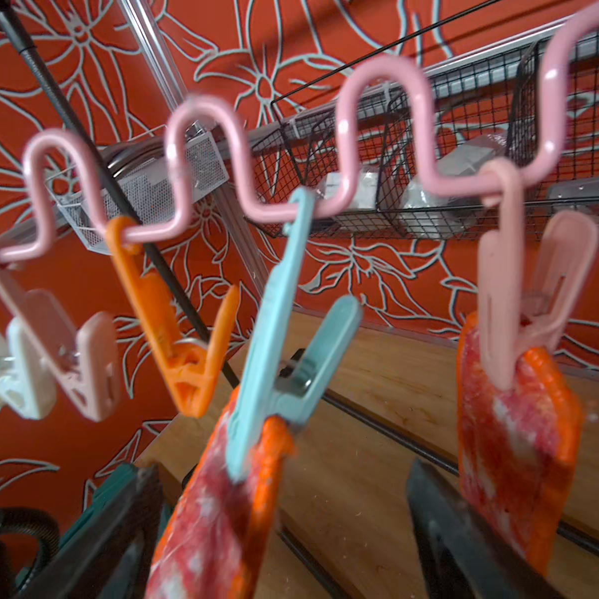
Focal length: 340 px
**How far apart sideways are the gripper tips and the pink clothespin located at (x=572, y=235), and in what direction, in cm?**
right by 11.0cm

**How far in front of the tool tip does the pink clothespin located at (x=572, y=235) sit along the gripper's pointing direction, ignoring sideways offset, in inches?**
2.5in

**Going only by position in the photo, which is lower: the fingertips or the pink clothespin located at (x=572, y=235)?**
the fingertips

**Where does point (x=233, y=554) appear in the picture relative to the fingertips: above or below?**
below

